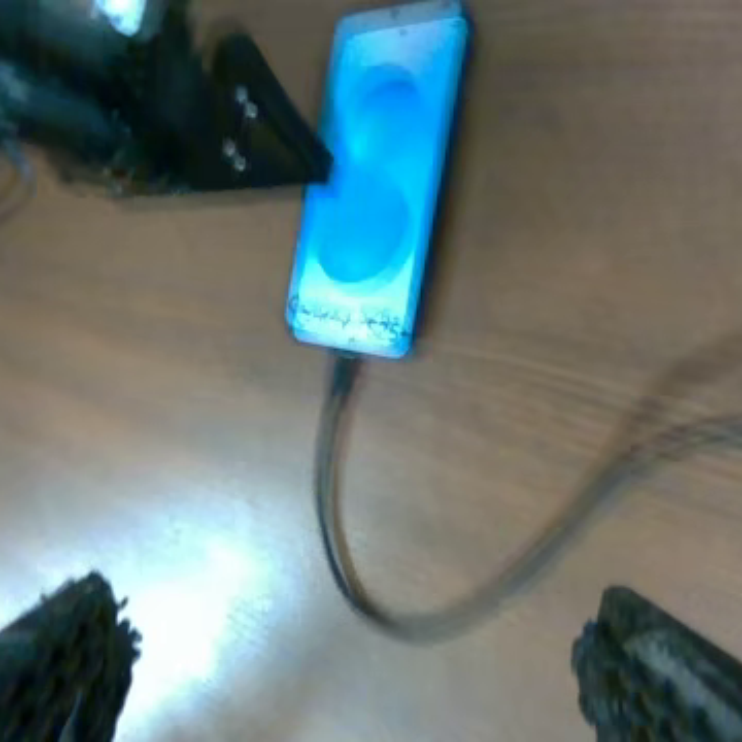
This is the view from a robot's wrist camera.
Calculate the tool-frame translation, excluding approach, that aligns the gripper with the phone. Give it in cm. Round it. 2 centimeters right, 8 centimeters up
How far forward is the phone, measured from the fingertips along where the gripper points in cm? Round it. around 28 centimeters
